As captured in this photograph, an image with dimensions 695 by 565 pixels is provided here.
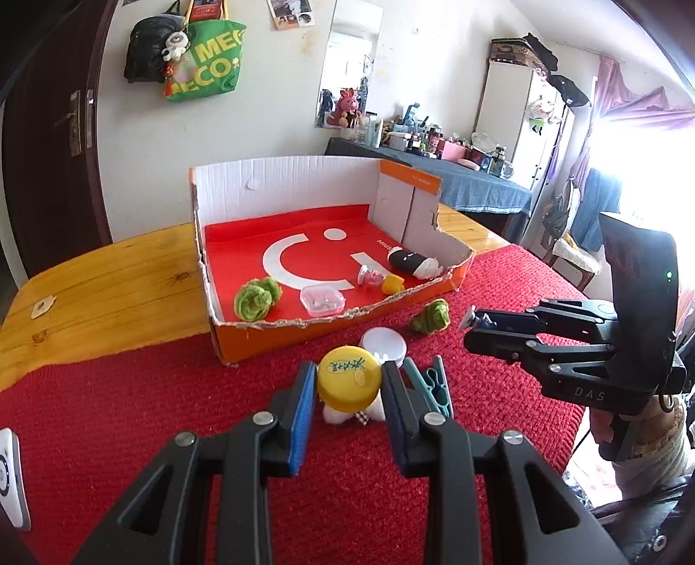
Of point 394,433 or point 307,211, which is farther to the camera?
point 307,211

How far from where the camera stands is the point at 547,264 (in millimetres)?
2041

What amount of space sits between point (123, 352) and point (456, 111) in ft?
7.09

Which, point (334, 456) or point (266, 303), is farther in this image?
point (266, 303)

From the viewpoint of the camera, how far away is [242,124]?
1.00m

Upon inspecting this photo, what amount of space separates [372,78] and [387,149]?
53.3 centimetres

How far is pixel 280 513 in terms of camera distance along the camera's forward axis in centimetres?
11.3

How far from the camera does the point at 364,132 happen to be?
1146 millimetres

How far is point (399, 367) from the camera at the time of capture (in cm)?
21.1

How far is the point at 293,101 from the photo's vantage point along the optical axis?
3.413ft

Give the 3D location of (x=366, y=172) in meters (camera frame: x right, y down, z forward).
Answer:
(0.029, -0.198, 0.374)

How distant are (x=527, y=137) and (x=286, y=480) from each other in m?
2.20

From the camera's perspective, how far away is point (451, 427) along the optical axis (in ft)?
0.24

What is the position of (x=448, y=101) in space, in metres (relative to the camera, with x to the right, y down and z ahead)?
(0.702, -1.404, 1.377)

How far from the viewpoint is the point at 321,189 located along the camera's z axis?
14.15 inches

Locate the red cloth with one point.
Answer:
[152, 413]

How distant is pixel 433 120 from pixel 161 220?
1779 mm

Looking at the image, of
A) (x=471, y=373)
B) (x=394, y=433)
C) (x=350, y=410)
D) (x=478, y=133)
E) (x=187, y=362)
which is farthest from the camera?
(x=478, y=133)

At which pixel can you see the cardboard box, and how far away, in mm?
(278, 339), 189 mm
